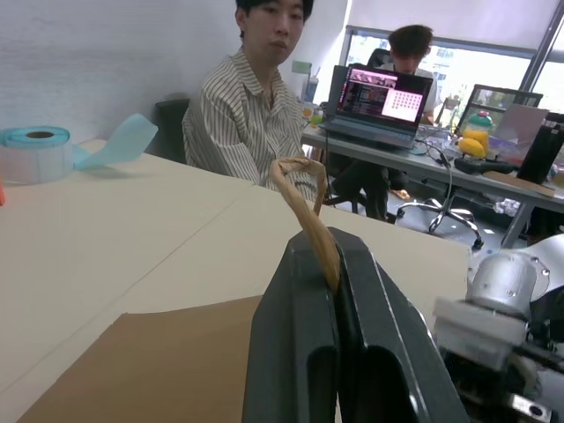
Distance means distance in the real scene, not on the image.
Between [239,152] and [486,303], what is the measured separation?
69.2cm

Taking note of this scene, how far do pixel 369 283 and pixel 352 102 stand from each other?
52.09 inches

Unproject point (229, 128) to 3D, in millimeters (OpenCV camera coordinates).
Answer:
(-143, -211, 849)

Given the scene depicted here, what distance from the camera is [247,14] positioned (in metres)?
0.84

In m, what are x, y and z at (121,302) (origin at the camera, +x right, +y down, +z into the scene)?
(-0.179, 0.095, 0.367)

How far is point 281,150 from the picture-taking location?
0.97 metres

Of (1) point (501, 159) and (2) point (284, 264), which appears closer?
(2) point (284, 264)

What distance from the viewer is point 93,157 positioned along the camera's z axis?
0.69 meters

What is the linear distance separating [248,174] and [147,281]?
487 mm

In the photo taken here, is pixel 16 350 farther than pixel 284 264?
Yes

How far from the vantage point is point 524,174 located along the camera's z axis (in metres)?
1.07

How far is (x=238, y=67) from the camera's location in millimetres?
881

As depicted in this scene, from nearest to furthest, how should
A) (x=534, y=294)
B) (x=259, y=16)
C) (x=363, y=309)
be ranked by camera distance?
(x=363, y=309), (x=534, y=294), (x=259, y=16)

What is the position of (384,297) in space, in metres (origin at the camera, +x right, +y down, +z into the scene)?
(0.018, 0.015, 0.064)

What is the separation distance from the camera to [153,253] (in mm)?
461

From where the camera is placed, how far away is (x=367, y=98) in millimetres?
1271

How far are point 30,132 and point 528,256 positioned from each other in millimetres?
778

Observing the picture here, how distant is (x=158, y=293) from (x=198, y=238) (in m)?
0.13

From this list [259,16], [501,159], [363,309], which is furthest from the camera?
[501,159]

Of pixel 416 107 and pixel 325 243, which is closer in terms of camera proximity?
pixel 325 243

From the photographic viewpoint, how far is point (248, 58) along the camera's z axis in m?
0.88

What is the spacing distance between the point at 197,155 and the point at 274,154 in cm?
20.3

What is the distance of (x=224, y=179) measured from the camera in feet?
2.48
